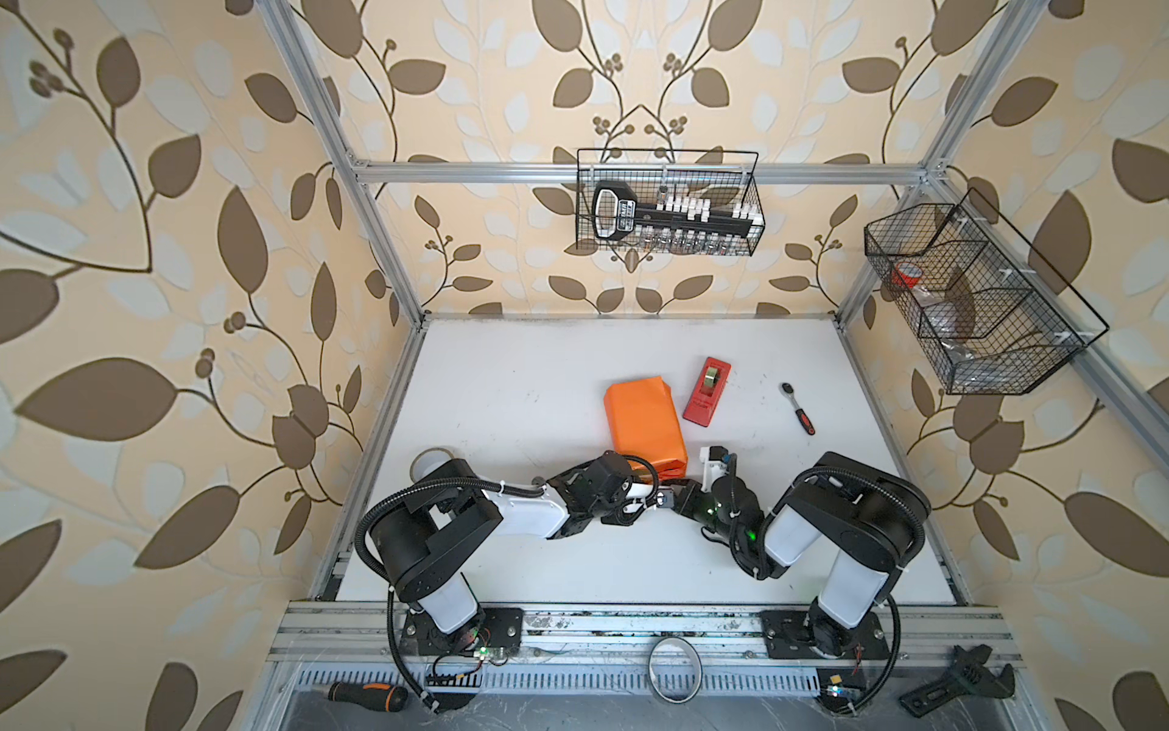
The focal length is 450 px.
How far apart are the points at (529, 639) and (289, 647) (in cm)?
39.7
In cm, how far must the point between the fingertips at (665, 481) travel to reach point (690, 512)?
10.4
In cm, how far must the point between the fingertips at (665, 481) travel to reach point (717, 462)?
13.2
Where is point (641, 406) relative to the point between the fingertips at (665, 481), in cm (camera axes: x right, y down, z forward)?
-4.4, -14.8, 5.7
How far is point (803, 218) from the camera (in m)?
1.03
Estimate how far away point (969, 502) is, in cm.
84.8
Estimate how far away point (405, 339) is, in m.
1.24
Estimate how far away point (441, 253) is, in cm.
110.9
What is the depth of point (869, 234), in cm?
85.9
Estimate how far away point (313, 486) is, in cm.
85.5
